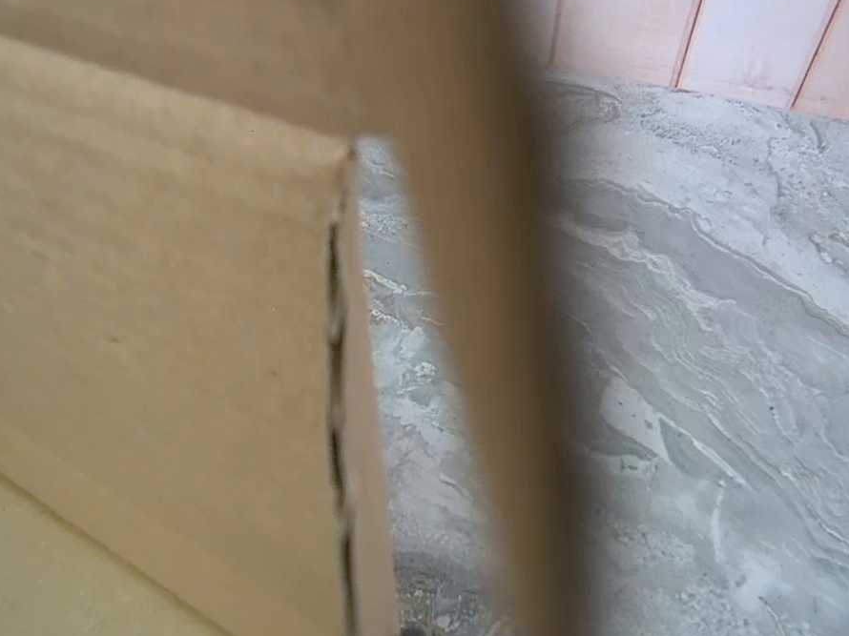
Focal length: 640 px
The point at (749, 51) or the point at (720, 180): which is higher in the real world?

the point at (749, 51)

